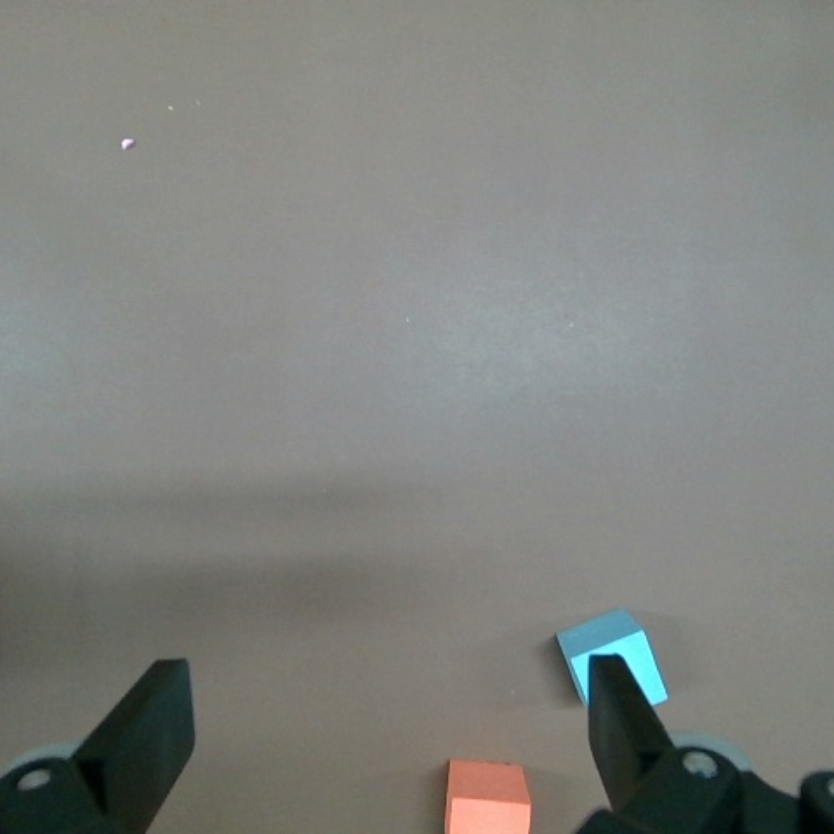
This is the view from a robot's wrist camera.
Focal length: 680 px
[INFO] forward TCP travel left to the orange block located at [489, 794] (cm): 33.6
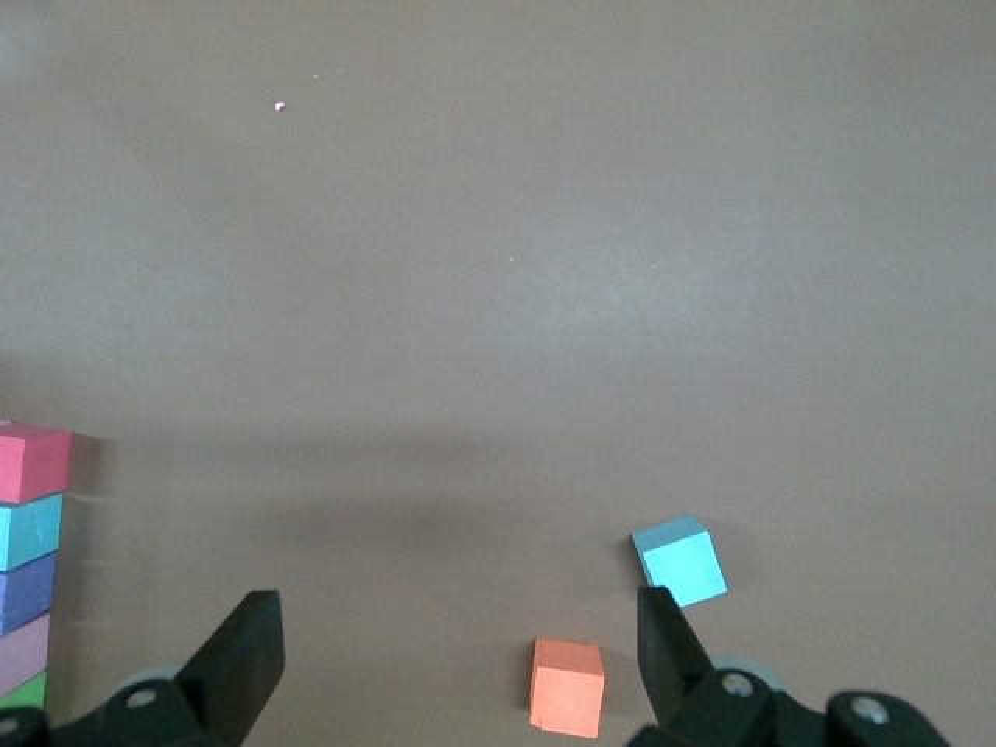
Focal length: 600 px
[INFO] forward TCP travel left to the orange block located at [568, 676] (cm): 35.5
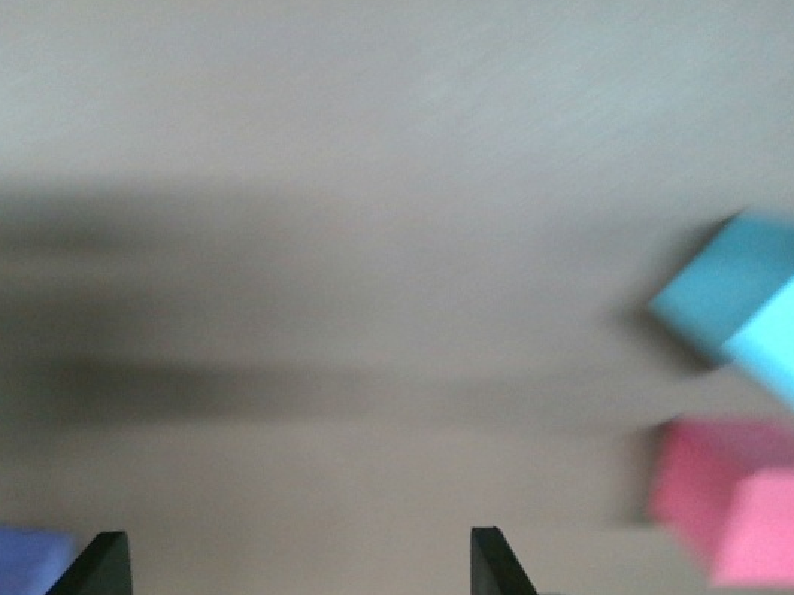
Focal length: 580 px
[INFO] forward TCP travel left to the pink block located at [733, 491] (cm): 10.5
